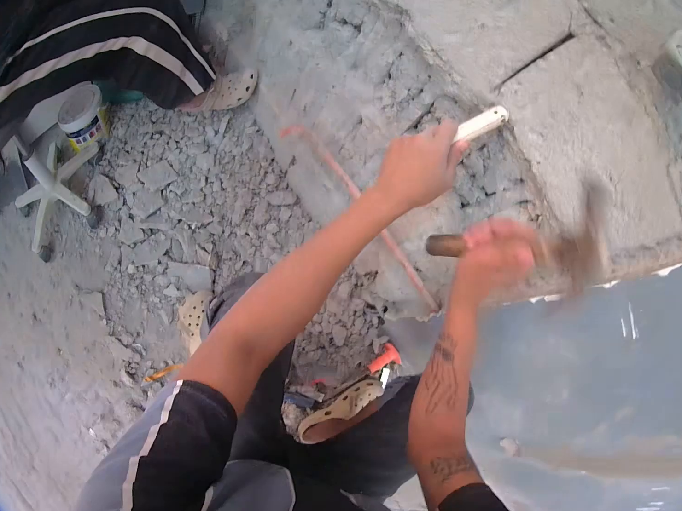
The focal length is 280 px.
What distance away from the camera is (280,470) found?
247 millimetres

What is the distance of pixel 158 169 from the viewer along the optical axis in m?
0.667

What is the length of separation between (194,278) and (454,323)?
0.640m

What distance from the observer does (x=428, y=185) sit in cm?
31.8

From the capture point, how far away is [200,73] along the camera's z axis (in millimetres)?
546

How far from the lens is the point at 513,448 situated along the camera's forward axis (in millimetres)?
575

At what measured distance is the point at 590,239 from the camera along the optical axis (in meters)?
0.153

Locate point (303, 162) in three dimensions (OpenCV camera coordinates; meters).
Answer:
(-0.102, -0.246, 0.718)

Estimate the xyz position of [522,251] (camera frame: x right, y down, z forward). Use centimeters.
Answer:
(16.8, -0.6, 22.5)

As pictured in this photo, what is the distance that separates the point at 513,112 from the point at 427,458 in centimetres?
46.9

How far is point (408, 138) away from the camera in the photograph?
323mm

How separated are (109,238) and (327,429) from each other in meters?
0.816

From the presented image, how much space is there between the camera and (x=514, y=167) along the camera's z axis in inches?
13.67

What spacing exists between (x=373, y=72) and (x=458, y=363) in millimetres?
509

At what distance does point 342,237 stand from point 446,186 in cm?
14.6

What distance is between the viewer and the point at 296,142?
69.6cm

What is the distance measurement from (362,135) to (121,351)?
800 mm

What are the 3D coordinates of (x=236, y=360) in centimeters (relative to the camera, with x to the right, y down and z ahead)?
(-10.0, 9.7, 24.2)
